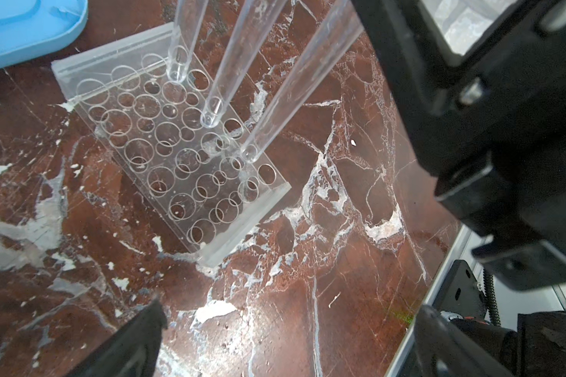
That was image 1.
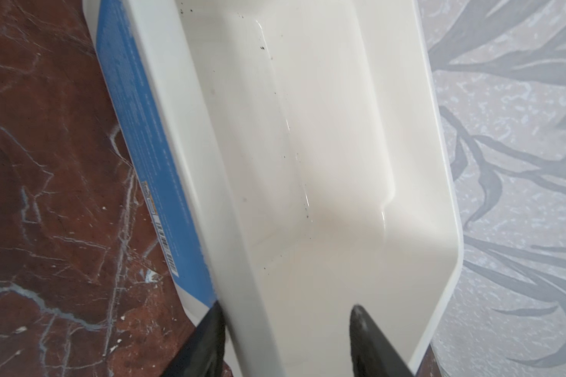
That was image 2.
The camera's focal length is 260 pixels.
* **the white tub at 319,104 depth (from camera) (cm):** 30
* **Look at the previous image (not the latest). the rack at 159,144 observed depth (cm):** 18
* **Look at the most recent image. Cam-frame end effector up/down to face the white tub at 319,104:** up
